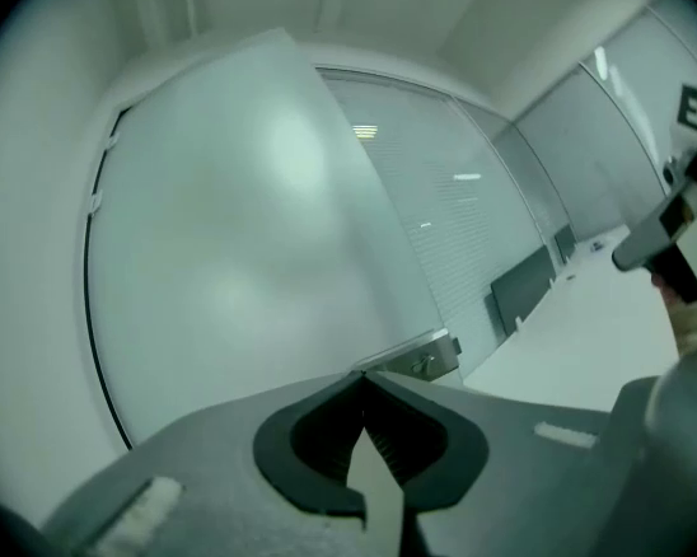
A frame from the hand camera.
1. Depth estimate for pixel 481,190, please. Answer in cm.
82.0
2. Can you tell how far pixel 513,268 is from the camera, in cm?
68.1
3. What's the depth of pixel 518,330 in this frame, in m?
0.609
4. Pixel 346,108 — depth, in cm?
67.3
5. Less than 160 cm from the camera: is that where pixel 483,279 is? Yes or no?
Yes
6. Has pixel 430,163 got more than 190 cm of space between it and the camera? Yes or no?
No
